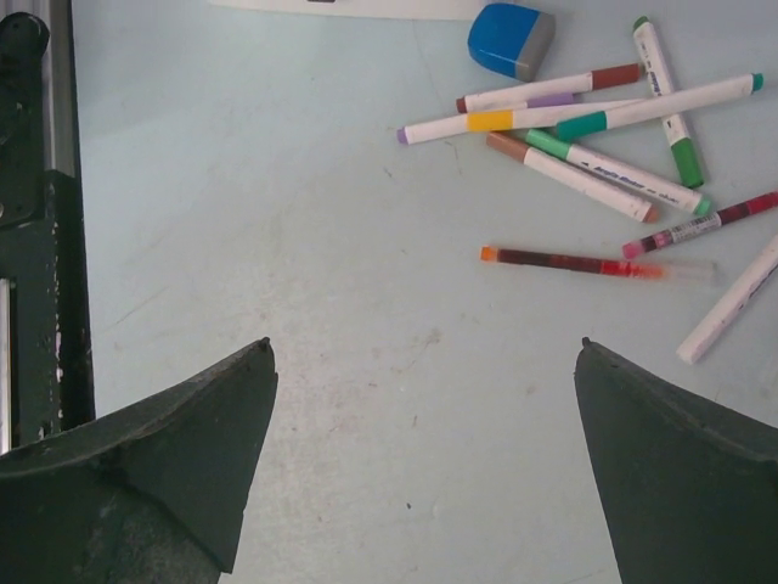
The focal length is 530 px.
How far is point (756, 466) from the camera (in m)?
0.067
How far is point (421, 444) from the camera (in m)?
0.337
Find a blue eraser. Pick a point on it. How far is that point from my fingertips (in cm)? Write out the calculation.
Where the fingertips would meet: at (424, 351), depth ≈ 14.9 cm
Blue eraser: at (513, 29), depth ≈ 35.5 cm
Ahead = object depth − fingertip depth = 35.5 − 14.9 = 20.6 cm
Right of the fingertips ≈ 5.9 cm
Down from the fingertips ≈ -19.5 cm
Total distance = √(ahead² + right² + down²) = √(20.6² + 5.9² + (-19.5)²) = 29.0 cm
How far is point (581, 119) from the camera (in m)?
0.335
